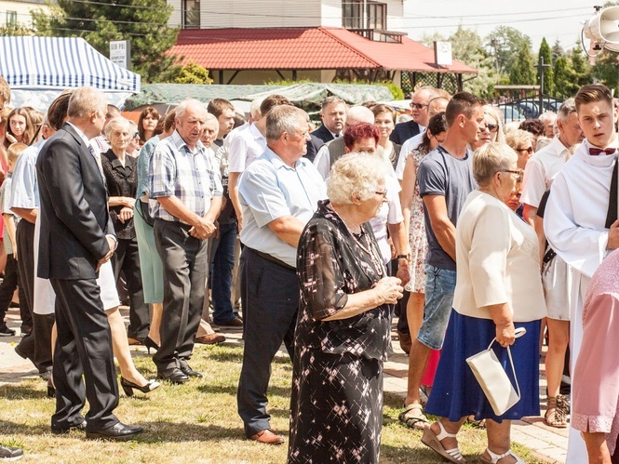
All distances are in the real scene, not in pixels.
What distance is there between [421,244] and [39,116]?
432 centimetres

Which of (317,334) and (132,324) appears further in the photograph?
(132,324)

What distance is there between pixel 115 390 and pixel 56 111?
1.87m

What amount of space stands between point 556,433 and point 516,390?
1.24m

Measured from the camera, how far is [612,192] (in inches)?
209

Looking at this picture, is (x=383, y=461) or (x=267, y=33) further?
(x=267, y=33)

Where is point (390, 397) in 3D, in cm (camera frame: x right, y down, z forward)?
(62, 126, 755)

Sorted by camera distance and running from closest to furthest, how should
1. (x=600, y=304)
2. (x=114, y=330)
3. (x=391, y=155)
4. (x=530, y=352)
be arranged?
(x=600, y=304) → (x=530, y=352) → (x=114, y=330) → (x=391, y=155)

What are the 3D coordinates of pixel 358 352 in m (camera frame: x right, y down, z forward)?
(0.23, 0.56, 4.56)

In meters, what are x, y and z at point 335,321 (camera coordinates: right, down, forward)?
(0.12, 0.41, 4.57)

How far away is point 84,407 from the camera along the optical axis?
7096 mm

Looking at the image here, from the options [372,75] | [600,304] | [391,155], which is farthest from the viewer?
[372,75]

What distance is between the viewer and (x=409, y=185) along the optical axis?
24.7 feet

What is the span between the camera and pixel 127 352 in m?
7.12

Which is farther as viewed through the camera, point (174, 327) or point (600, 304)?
point (174, 327)

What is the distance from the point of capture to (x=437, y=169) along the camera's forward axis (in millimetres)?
6538

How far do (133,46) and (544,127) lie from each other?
45.3 m

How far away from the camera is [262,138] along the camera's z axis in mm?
9802

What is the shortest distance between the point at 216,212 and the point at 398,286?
377 cm

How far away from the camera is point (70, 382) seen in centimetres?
652

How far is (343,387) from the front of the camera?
4.52 m

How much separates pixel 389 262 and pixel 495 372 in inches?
84.9

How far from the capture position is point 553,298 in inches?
281
